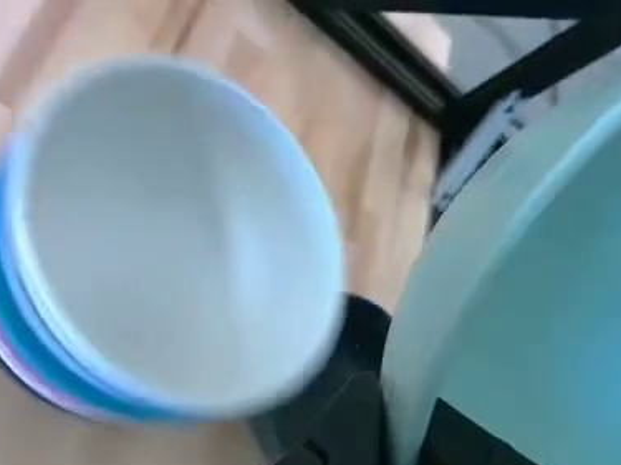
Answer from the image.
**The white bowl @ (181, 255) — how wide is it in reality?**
About 0.154 m, judging by the image.

